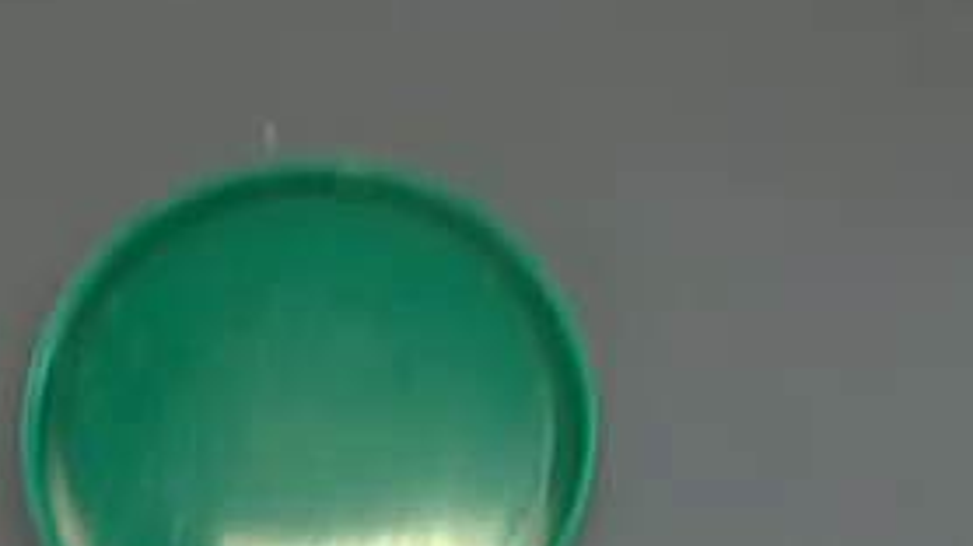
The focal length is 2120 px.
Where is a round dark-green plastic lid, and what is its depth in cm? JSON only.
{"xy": [309, 397], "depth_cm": 33.1}
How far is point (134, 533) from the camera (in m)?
0.328
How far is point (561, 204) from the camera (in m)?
0.339
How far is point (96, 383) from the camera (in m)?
0.335
